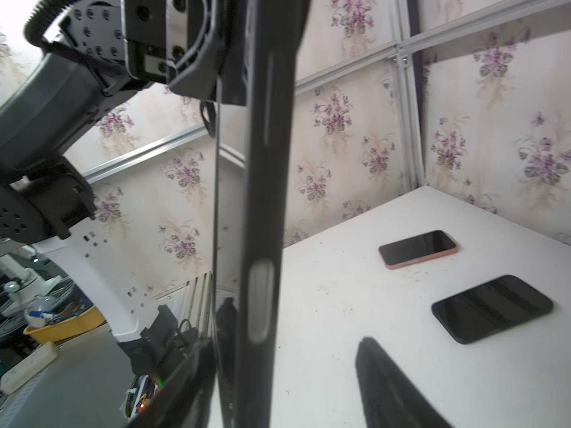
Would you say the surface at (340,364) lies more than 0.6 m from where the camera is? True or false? false
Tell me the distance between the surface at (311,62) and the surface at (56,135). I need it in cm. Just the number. 57.4
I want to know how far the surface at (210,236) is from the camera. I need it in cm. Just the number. 74.8
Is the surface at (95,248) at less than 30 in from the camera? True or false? true
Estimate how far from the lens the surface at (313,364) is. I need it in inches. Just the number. 16.4
